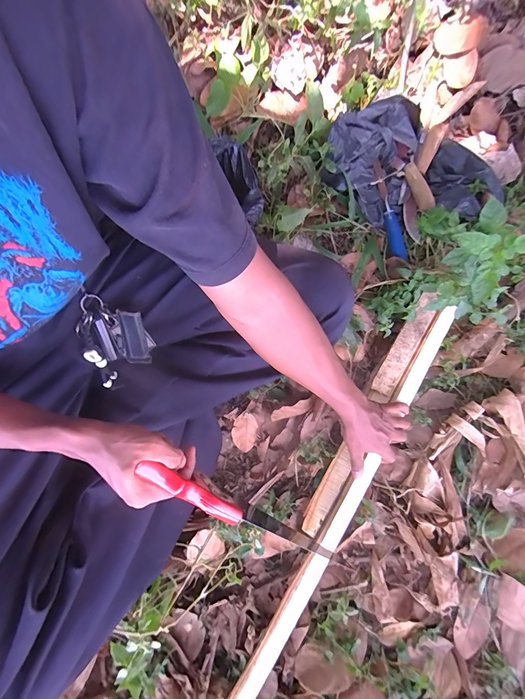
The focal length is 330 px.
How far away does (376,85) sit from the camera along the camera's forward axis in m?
0.525

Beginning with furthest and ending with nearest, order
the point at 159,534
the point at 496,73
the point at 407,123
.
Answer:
1. the point at 496,73
2. the point at 407,123
3. the point at 159,534

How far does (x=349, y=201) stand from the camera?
1.839ft

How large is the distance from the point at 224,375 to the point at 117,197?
25.3 centimetres

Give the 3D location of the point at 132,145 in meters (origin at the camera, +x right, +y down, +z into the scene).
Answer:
(-0.081, -0.129, 0.210)

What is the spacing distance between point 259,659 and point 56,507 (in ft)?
1.308

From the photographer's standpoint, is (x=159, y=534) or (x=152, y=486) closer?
(x=152, y=486)

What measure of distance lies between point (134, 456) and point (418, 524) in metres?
0.482

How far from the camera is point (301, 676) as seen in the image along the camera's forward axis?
0.536 metres

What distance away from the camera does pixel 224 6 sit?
54.3cm

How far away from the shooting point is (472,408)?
21.37 inches

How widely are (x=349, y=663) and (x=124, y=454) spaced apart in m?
0.520

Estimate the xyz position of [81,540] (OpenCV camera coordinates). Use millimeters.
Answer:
(-205, 218, 391)

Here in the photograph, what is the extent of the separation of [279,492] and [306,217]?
0.495m

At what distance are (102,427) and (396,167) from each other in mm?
579

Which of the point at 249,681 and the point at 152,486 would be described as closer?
the point at 152,486

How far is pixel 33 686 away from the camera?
0.335 meters

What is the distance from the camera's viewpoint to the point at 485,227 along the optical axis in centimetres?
38.5

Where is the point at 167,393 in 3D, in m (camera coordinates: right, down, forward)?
(-0.129, 0.060, 0.462)

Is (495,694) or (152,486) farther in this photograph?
(495,694)

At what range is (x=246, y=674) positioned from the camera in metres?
0.526

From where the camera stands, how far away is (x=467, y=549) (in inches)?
22.05

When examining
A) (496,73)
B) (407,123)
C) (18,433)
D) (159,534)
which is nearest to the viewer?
(18,433)
